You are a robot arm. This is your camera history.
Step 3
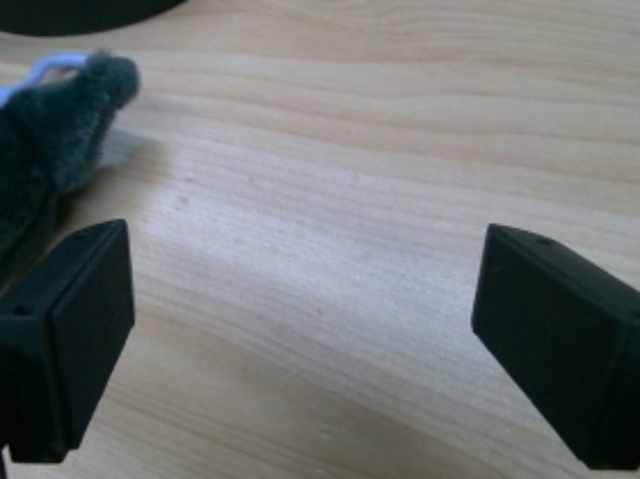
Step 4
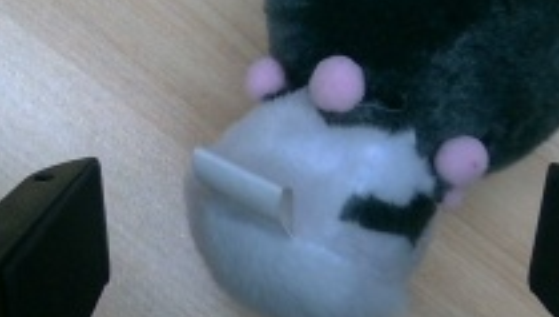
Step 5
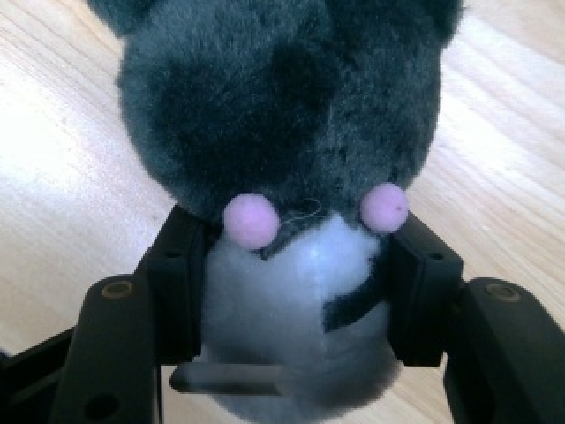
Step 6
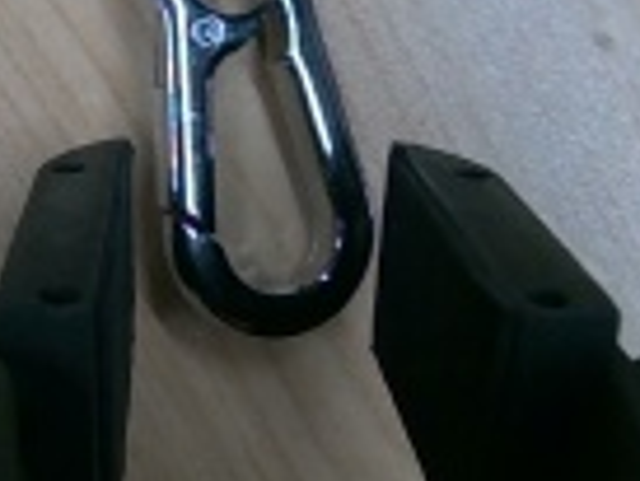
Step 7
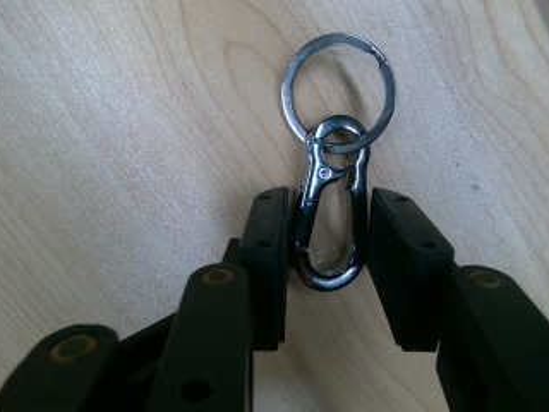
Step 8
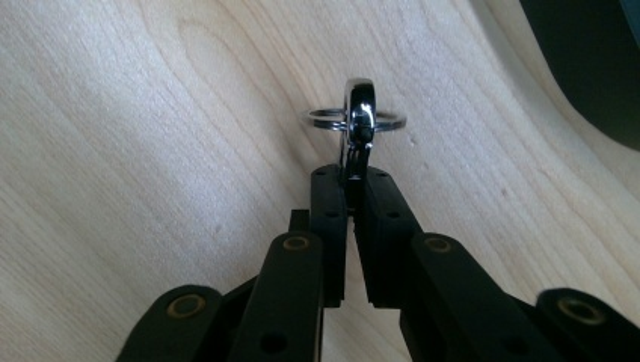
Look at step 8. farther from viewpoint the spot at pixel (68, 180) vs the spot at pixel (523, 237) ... the spot at pixel (523, 237)
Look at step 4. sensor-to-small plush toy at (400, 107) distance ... 10.9 cm
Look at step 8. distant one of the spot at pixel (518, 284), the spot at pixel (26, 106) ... the spot at pixel (518, 284)
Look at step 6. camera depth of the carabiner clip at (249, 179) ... 11.2 cm
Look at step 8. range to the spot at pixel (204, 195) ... 10.9 cm
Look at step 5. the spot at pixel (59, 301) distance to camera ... 16.8 cm
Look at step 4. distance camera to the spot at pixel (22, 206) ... 8.1 cm
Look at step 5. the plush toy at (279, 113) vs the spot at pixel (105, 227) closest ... the plush toy at (279, 113)
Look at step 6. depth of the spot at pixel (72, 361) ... 6.7 cm
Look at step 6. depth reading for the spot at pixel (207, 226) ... 9.7 cm
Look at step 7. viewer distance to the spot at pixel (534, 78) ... 10.1 cm
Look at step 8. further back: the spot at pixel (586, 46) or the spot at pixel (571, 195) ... the spot at pixel (571, 195)
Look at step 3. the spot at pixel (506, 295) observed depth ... 9.6 cm
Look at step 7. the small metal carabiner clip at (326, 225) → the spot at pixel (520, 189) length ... 6.2 cm
